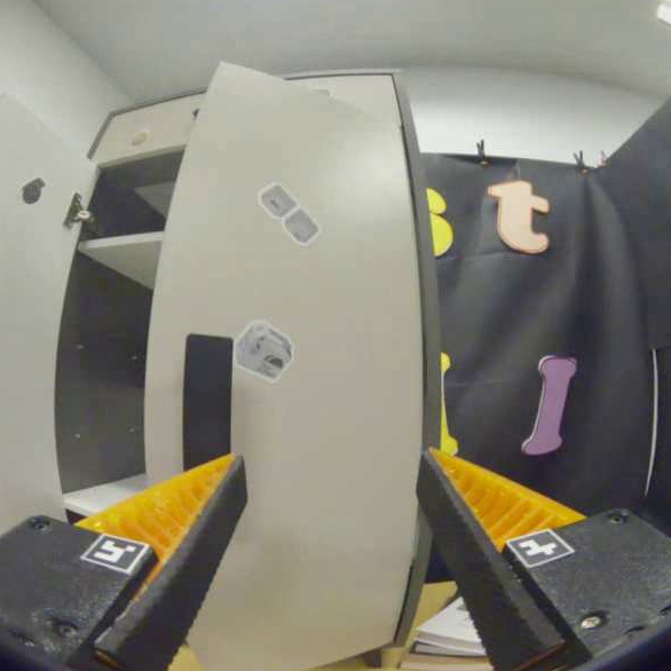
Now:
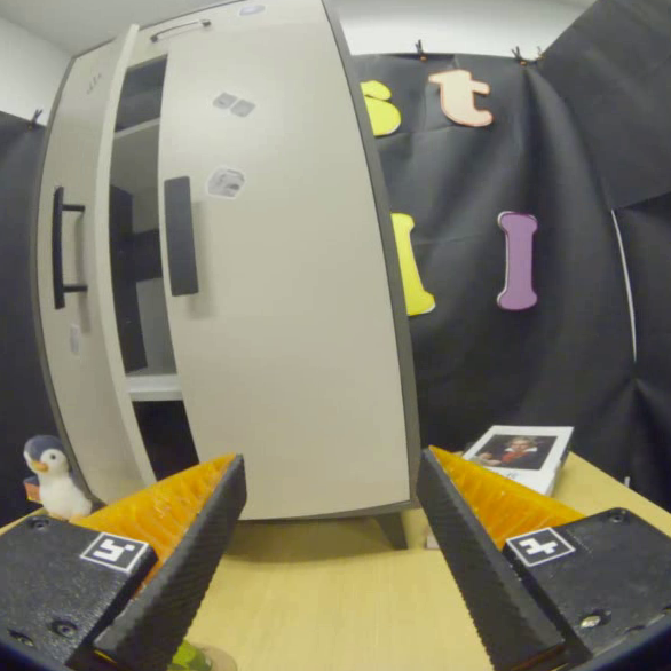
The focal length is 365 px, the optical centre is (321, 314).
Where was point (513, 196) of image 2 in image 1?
[557, 334]
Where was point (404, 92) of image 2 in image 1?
[460, 204]
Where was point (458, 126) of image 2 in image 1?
[512, 252]
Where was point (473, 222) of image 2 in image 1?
[512, 365]
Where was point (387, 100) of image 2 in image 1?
[441, 214]
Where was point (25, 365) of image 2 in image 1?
hidden
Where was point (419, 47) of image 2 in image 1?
[481, 148]
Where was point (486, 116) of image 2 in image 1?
[542, 240]
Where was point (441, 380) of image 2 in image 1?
hidden
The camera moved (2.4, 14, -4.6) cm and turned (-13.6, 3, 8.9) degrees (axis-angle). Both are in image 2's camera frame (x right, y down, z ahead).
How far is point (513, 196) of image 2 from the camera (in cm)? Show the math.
Same point in image 1: (557, 334)
Lens distortion: too large to triangulate
Depth ≈ 82.5 cm
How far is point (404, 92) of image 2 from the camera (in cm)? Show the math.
Same point in image 1: (460, 204)
Lens distortion: too large to triangulate
Depth ≈ 88.8 cm
